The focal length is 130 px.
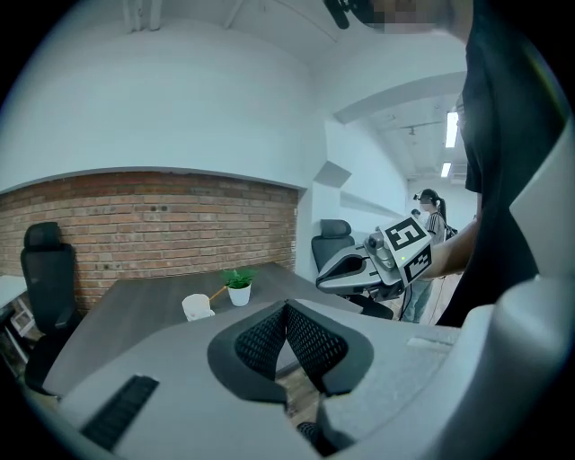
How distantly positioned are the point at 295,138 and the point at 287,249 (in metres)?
0.977

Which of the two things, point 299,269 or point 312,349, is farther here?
point 299,269

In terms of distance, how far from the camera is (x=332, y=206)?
1258 mm

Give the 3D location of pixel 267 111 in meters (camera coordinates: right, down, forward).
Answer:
(-0.159, -0.901, 0.839)

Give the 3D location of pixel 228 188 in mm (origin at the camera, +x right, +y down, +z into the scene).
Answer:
(-416, -289, 882)

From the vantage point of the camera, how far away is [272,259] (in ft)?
3.782

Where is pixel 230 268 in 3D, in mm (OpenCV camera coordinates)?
(-427, 288, 940)

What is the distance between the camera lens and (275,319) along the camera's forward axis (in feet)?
0.289

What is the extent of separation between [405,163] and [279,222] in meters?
4.604

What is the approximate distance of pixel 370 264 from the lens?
0.658ft

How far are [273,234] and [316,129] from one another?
3.207 ft

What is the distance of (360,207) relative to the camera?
191.6 cm

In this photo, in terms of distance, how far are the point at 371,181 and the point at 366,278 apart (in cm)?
228.5

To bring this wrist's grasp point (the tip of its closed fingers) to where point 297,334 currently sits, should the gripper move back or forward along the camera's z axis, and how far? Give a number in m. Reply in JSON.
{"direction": "back", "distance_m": 0.026}

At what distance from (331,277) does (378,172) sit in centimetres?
271.4

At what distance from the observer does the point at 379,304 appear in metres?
0.936

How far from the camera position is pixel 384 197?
2.320 m

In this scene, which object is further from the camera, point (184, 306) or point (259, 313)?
point (184, 306)

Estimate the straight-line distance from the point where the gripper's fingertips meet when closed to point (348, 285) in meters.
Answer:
0.128

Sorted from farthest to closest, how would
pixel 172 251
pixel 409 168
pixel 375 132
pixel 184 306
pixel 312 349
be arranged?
pixel 409 168, pixel 375 132, pixel 172 251, pixel 184 306, pixel 312 349

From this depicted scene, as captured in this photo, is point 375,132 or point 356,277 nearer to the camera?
point 356,277

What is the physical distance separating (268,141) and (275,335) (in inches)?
42.42

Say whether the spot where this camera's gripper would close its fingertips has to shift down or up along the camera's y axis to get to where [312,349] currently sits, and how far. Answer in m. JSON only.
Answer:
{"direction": "down", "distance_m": 0.023}

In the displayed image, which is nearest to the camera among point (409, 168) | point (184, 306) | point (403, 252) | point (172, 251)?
point (403, 252)

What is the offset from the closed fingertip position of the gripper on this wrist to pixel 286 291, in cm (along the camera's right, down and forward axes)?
(-1.9, 28.0, 57.8)

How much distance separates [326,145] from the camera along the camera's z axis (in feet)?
3.112

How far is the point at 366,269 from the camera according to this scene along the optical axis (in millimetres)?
198
